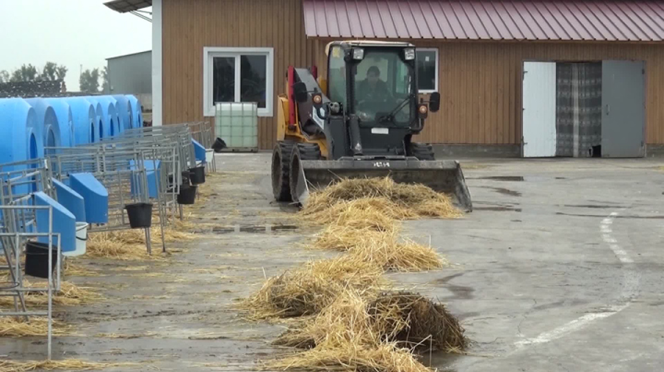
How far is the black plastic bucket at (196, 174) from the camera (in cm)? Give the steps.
Opposite edges: (197, 165), (197, 184)
Real span ≈ 28.6 cm
Span in the image = 184 − 165 = 19 px
Focal length ≈ 1160 px
Distance from the camera = focal length × real span / span in the image = 1160 × 28.6 / 19 = 1746.1 cm
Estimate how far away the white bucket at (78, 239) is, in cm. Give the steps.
Opposite edges: (87, 223), (72, 256)
Real span ≈ 31.5 cm
Span in the image = √((87 − 72)² + (256 − 223)²) = 36 px
Distance from the camera = focal length × real span / span in the image = 1160 × 31.5 / 36 = 1015.0 cm
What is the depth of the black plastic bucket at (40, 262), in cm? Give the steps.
Opposite edges: (41, 242), (41, 278)
Real span ≈ 24.2 cm
Span in the image = 278 − 242 = 36 px
Distance from the camera = focal length × real span / span in the image = 1160 × 24.2 / 36 = 779.8 cm
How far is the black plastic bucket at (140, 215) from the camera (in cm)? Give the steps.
Opposite edges: (124, 208), (152, 208)
Real span ≈ 27.3 cm
Span in the image = 152 − 124 = 28 px
Distance from the camera = focal length × real span / span in the image = 1160 × 27.3 / 28 = 1131.0 cm
